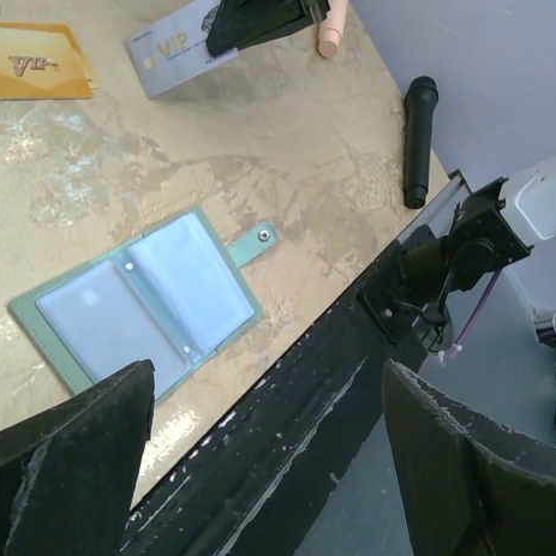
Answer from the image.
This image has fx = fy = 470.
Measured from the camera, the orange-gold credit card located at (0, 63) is 31.3 cm away.
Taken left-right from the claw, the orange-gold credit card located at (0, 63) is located 18.8 cm left.
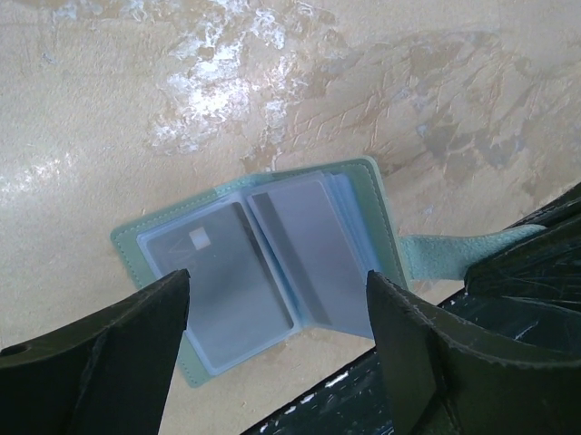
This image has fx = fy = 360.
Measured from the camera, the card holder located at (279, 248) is 19.7 cm away.
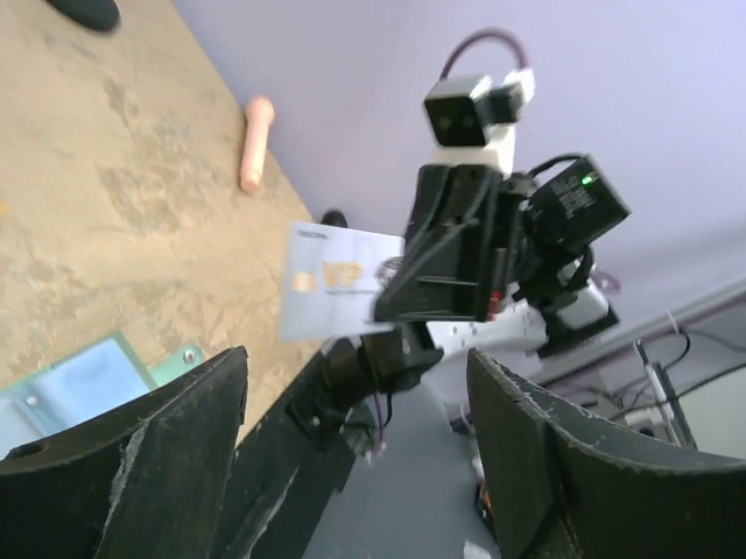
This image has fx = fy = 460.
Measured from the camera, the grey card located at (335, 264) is 21.6 cm away.
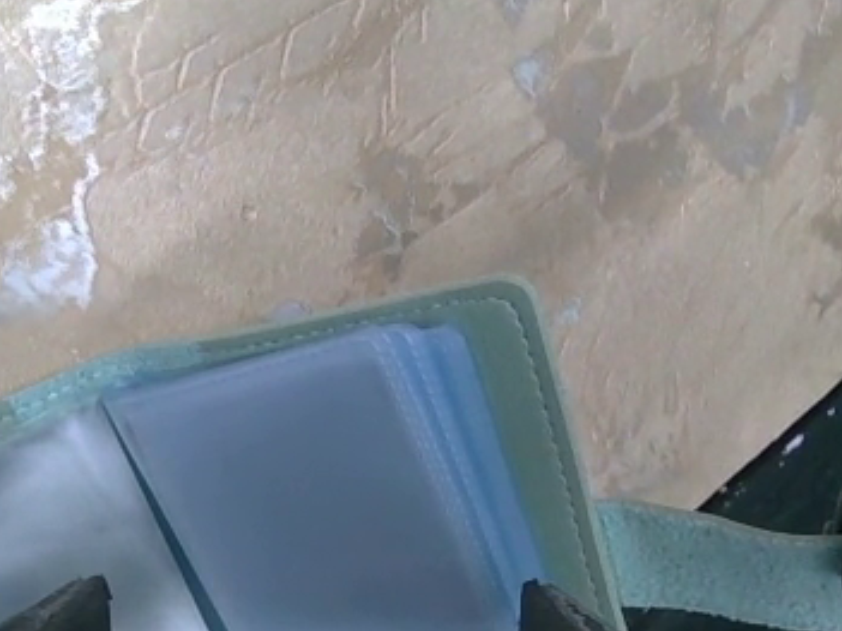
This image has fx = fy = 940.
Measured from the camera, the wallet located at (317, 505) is 15.7 cm away.
